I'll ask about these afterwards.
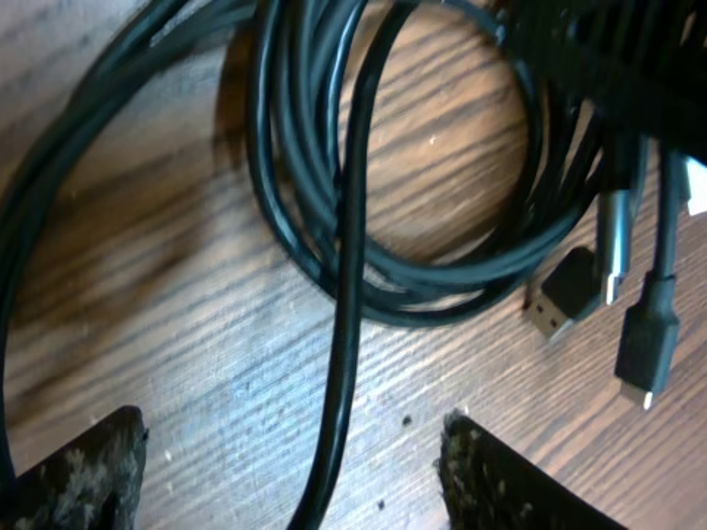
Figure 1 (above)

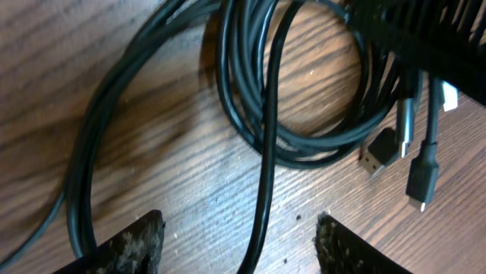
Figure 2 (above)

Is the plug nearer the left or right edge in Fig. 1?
right
